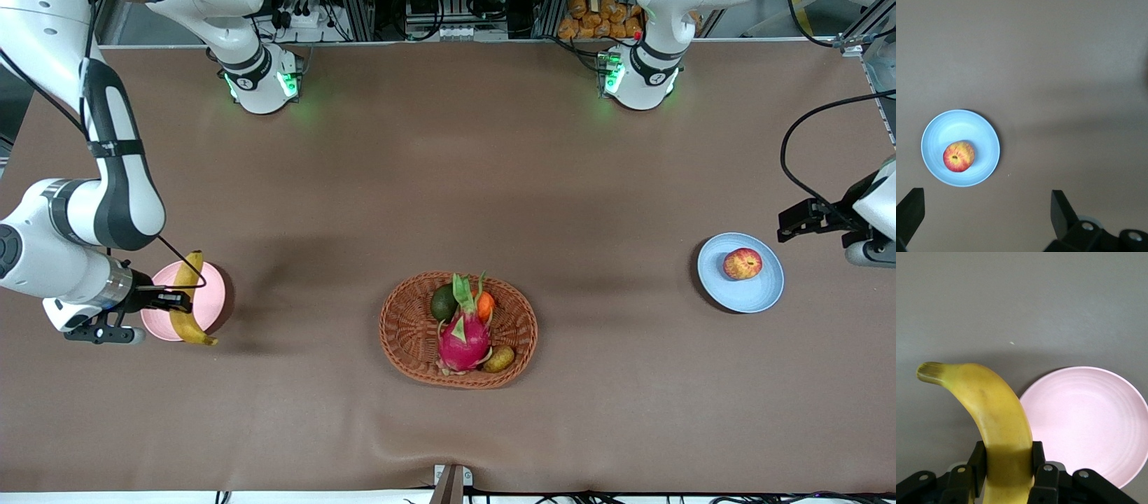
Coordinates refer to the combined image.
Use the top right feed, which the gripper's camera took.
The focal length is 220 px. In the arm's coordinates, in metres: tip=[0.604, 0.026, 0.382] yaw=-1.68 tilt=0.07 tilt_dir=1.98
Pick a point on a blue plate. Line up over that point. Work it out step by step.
Blue plate: pixel (984, 129)
Spot straight below the gripper: (1007, 126)
Error right in the image ≈ -0.059 m
Error up in the image ≈ -0.007 m
Image right, in the arm's axes = (cos(yaw), sin(yaw)) = (cos(-1.68), sin(-1.68)) = (-0.109, -0.994)
Image up, in the arm's axes = (-sin(yaw), cos(yaw)) = (0.994, -0.109)
Move = error right * image right + error up * image up = -0.059 * (-0.109, -0.994) + (-0.007) * (0.994, -0.109) = (-0.001, 0.059) m
Target = tip + move = (0.604, 0.026) + (-0.001, 0.059) = (0.603, 0.085) m
Length of the move = sqrt((-0.001)^2 + 0.059^2) = 0.059 m
Lined up to begin with (within 0.02 m)? 0.059 >= 0.02, so no
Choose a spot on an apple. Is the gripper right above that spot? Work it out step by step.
Apple: pixel (958, 155)
Spot straight below the gripper: (1007, 126)
Error right in the image ≈ -0.112 m
Error up in the image ≈ -0.058 m
Image right, in the arm's axes = (cos(yaw), sin(yaw)) = (cos(-1.68), sin(-1.68)) = (-0.109, -0.994)
Image up, in the arm's axes = (-sin(yaw), cos(yaw)) = (0.994, -0.109)
Move = error right * image right + error up * image up = -0.112 * (-0.109, -0.994) + (-0.058) * (0.994, -0.109) = (-0.045, 0.118) m
Target = tip + move = (0.604, 0.026) + (-0.045, 0.118) = (0.559, 0.144) m
Length of the move = sqrt((-0.045)^2 + 0.118^2) = 0.126 m
Lined up (within 0.02 m)? 0.126 >= 0.02, so no
